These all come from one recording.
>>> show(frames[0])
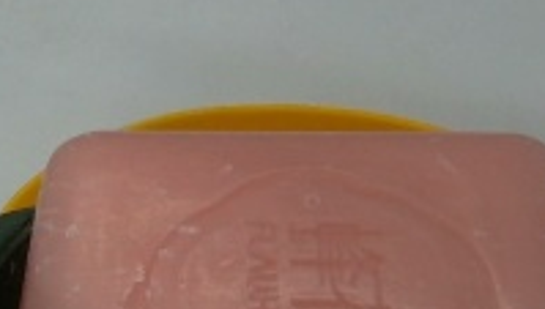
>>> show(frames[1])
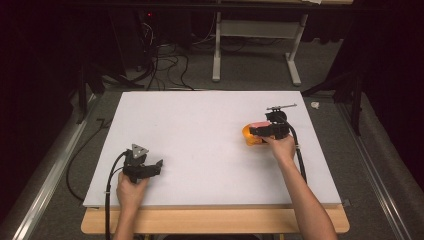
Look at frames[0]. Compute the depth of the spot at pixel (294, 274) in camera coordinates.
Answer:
0.074m
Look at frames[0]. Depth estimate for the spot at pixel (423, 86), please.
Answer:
0.182m
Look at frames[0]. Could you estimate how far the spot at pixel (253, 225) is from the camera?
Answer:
0.078m
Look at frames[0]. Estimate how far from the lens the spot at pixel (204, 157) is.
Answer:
0.084m
